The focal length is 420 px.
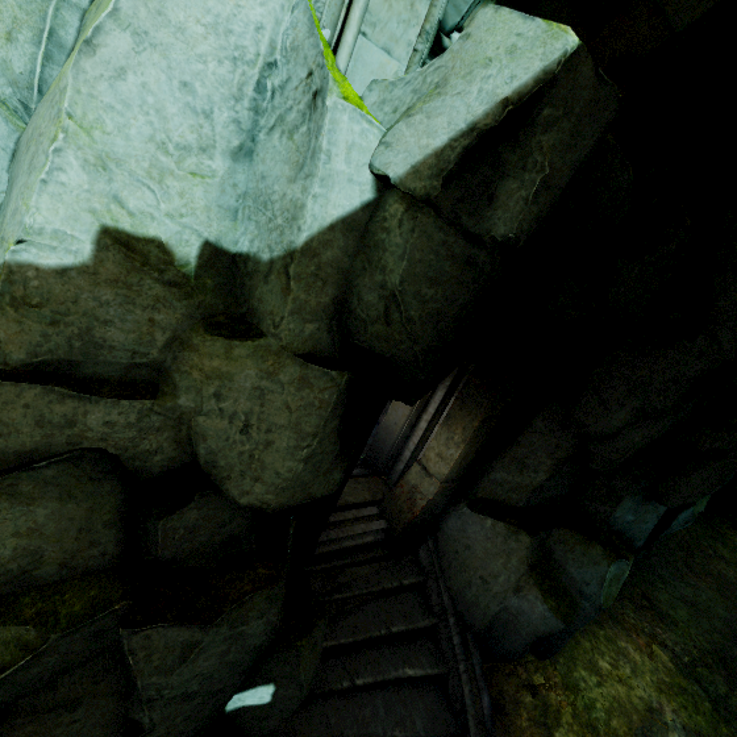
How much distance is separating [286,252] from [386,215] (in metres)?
0.75

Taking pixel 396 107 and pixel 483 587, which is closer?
pixel 396 107

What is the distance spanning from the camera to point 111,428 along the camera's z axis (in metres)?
3.02

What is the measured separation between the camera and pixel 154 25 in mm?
2430

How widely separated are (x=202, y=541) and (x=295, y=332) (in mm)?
2147

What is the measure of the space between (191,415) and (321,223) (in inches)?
68.2

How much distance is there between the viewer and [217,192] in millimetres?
2931

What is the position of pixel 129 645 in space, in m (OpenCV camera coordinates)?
(-1.90, 2.21, 3.30)

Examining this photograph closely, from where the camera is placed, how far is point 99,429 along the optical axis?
2985 mm

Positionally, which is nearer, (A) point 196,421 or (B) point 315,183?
(B) point 315,183

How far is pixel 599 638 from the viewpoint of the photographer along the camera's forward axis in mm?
8437

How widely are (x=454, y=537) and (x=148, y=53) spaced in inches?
302

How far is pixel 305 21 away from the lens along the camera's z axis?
266 centimetres

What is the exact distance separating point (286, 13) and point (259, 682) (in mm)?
6299

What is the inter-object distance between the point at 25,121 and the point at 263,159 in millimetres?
1939

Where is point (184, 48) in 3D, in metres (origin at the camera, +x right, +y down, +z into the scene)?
(-1.08, -1.88, 2.52)

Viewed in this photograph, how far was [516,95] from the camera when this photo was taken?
242cm

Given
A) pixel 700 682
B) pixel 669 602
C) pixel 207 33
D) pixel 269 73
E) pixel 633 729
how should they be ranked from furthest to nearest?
pixel 669 602
pixel 700 682
pixel 633 729
pixel 269 73
pixel 207 33

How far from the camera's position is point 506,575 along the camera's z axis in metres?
7.00

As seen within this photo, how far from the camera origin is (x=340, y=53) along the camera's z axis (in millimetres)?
2735

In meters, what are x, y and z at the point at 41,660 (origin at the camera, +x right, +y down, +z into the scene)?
(-2.36, 2.10, 2.98)

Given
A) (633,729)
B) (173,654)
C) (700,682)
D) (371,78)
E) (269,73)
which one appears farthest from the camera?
(700,682)
